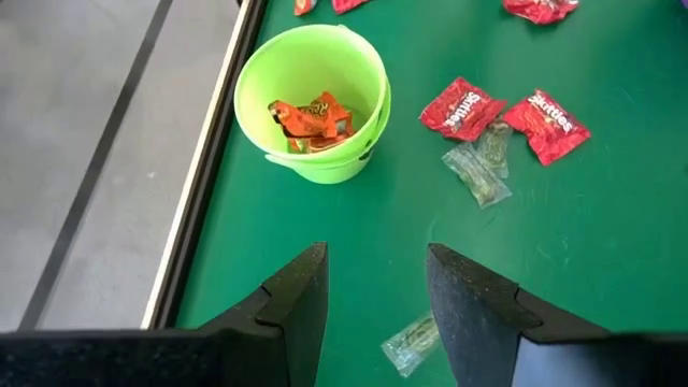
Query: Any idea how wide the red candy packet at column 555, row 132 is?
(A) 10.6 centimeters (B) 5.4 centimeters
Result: B
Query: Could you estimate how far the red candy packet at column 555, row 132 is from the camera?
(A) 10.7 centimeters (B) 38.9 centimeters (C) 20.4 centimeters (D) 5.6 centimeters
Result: B
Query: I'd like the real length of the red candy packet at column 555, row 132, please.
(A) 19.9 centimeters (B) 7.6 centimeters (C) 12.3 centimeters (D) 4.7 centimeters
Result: B
